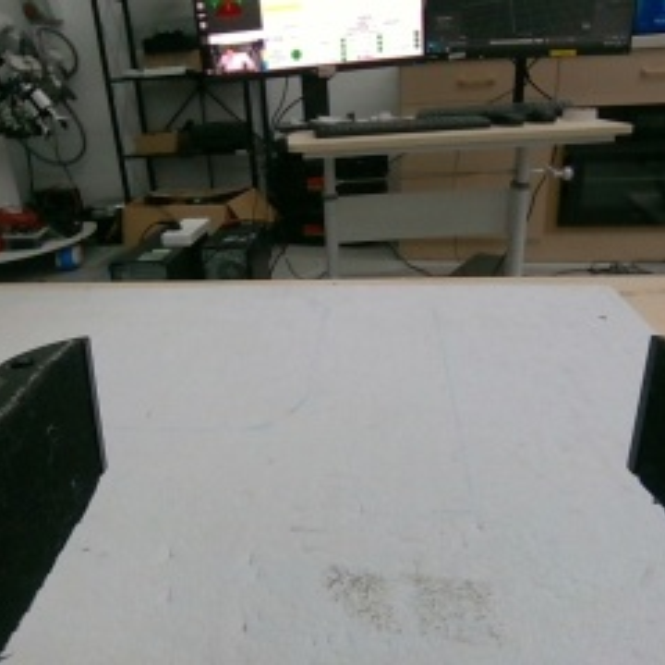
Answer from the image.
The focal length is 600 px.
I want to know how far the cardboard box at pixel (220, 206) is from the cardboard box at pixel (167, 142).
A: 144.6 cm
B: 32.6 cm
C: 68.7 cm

C

